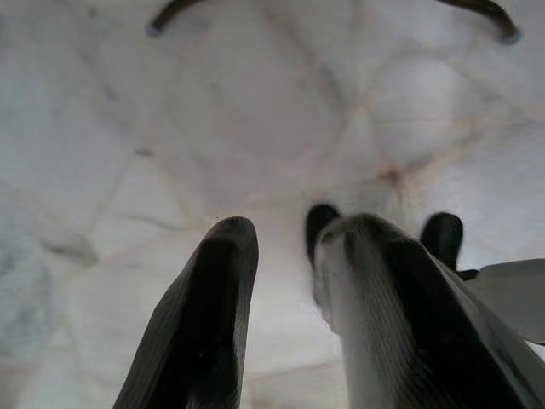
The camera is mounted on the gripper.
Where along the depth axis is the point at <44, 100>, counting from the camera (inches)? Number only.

33.3

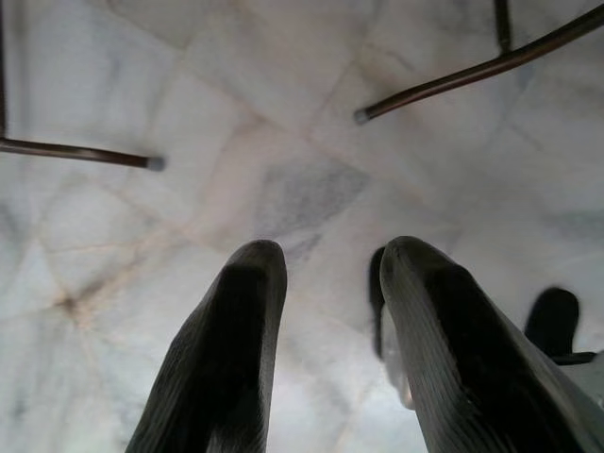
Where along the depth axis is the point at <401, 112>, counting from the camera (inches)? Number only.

26.5

